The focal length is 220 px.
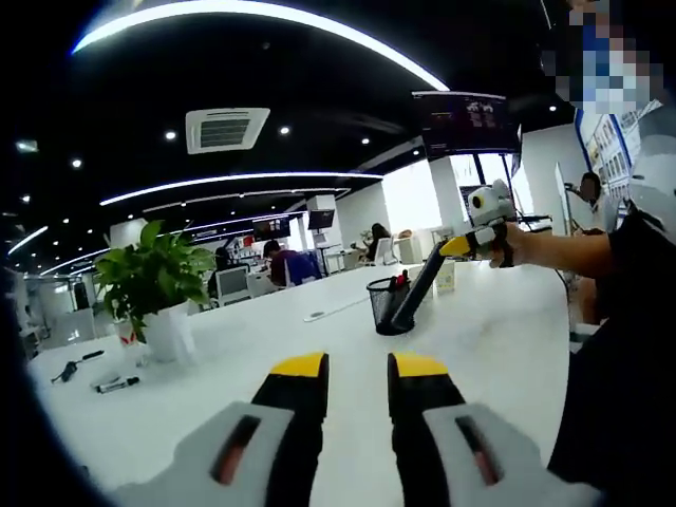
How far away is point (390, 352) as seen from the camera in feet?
1.137

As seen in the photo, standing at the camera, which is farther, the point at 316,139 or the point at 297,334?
the point at 316,139

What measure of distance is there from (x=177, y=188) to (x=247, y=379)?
16.031 feet

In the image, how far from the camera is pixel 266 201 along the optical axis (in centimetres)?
541.0

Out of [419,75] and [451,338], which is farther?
[419,75]

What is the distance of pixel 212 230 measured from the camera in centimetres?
516.2

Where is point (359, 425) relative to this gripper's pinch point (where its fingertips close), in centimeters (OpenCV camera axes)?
(1.0, 13.3, 6.7)

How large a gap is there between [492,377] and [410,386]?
8.79 inches

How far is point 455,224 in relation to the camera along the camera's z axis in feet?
14.883

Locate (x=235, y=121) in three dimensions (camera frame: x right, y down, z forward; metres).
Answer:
(-1.307, -1.488, 1.872)

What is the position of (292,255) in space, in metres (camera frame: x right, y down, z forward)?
(-0.704, -0.017, 2.502)

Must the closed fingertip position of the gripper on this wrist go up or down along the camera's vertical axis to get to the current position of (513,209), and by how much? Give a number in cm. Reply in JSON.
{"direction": "up", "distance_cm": 13.6}

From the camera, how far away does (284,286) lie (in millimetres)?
2538

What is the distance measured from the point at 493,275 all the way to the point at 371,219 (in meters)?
5.149

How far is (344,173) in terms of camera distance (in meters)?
4.970

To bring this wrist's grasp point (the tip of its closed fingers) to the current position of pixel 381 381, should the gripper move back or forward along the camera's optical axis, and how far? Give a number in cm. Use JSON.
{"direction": "forward", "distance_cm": 14.4}

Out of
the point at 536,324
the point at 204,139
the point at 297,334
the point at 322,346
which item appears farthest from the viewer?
the point at 204,139

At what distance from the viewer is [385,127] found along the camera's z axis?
3.489 metres

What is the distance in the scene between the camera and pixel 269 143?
10.268 ft

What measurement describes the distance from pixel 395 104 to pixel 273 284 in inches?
125.17

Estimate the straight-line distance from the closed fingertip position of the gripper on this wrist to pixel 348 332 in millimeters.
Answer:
361

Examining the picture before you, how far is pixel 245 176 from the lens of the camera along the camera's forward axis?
361.4 cm

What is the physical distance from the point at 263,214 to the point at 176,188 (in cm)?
248.6

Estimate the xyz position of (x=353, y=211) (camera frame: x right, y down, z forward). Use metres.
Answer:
(0.004, -1.198, 5.876)

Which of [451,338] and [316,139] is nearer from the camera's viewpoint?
[451,338]

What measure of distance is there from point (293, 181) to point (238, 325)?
197.86 inches

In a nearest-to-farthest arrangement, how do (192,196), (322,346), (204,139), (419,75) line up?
(322,346)
(419,75)
(204,139)
(192,196)
